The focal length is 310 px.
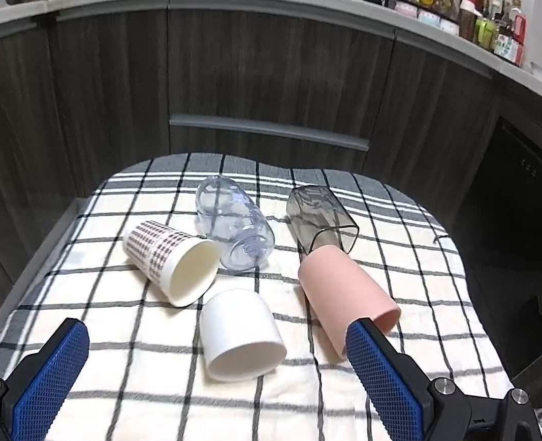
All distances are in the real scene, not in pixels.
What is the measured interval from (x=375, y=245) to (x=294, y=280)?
5.79 inches

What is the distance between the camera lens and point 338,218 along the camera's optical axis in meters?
0.38

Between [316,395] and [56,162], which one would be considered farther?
[56,162]

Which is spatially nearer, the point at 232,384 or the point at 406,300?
the point at 232,384

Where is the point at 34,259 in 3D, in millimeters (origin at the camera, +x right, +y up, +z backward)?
(-730, -119, -765)

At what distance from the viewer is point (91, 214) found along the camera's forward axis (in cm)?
39.4

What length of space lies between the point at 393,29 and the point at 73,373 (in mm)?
896

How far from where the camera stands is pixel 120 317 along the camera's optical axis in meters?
0.28

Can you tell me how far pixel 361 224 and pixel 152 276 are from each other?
0.32 m

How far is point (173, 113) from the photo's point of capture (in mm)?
830

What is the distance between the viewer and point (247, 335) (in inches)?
8.87

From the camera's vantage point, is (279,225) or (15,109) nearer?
(279,225)

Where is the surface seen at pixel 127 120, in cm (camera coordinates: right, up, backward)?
(-42.1, 30.7, -83.4)

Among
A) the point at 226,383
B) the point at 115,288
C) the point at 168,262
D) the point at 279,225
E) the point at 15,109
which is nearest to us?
the point at 226,383

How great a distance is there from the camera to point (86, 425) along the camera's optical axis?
185mm

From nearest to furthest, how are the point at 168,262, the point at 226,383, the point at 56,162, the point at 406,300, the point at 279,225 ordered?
the point at 226,383 → the point at 168,262 → the point at 406,300 → the point at 279,225 → the point at 56,162

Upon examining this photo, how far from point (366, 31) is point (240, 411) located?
835 millimetres

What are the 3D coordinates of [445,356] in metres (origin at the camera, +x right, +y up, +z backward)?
(0.213, -0.154, -0.303)

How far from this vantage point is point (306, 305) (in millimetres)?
339

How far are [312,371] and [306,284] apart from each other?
0.298 feet

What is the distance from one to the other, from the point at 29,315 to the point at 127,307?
116mm

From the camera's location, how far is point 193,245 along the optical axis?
285 mm

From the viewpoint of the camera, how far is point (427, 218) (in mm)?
518
